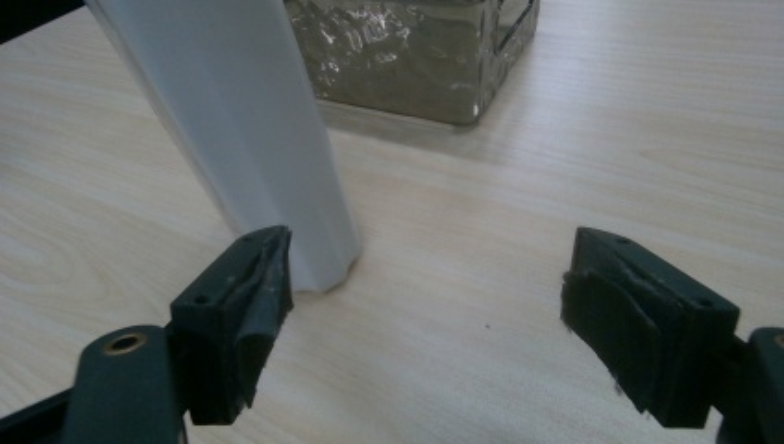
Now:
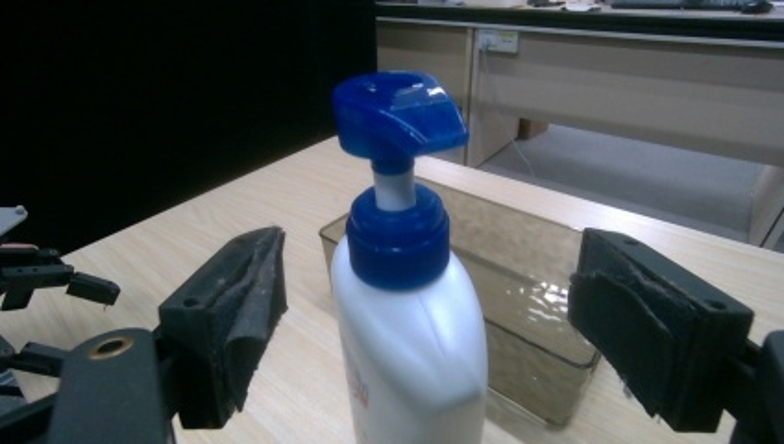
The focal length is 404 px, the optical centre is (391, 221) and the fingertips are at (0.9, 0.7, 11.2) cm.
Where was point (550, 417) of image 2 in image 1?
[456, 120]
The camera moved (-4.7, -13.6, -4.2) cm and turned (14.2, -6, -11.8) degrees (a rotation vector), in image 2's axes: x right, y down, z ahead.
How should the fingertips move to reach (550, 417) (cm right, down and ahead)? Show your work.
In image 1: (456, 120)
Lens distortion: small
With the camera's turn undone = (456, 120) rotated by (-14.2, 6, 11.8) degrees = (507, 240)
Disparity in y = 240 - 417 = -177 px
Pixels from centre = 240 - 221 = 19 px
Depth = (focal length * move down - pixels from centre * move ahead) / disparity = (404 * (-13.6) - 19 * (-4.2)) / (-177) = (-5494.4 - (-79.8)) / (-177) = -5414.6 / (-177) = 30.6 cm
Right of the camera: about 12.1 cm
Down from the camera: about 15.0 cm
From the fingertips = (right, down, depth) - fingertips = (12.1, 15.0, 30.6) - (0.9, 0.7, 11.2) = (11.2, 14.3, 19.4) cm
Is that point where the fingertips would close? no
